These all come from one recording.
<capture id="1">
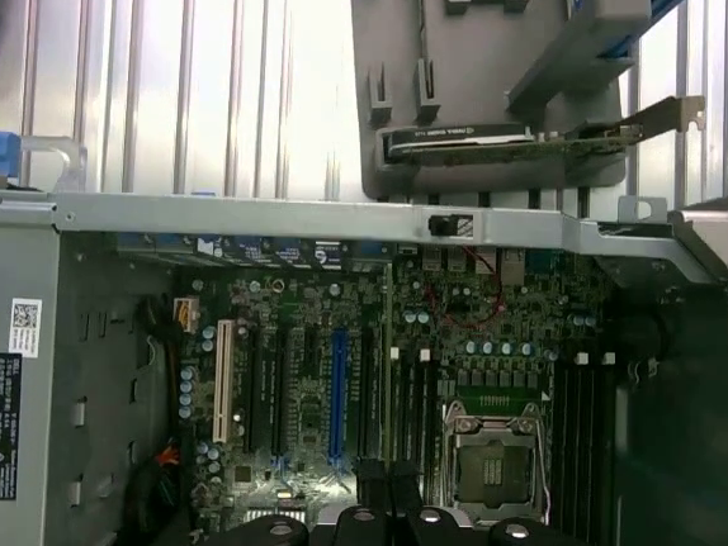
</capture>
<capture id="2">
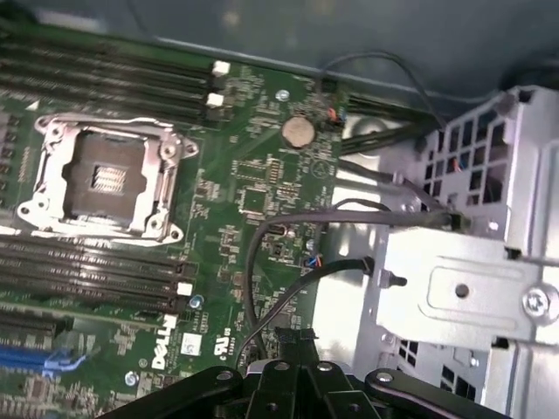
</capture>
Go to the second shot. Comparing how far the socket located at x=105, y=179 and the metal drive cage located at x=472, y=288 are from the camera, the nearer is the metal drive cage.
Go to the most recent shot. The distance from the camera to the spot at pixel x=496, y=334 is 0.148 m.
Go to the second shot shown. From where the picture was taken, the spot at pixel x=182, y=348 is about 0.216 m away.
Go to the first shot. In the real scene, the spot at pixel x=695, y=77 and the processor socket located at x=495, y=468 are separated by 0.352 m, point to point.
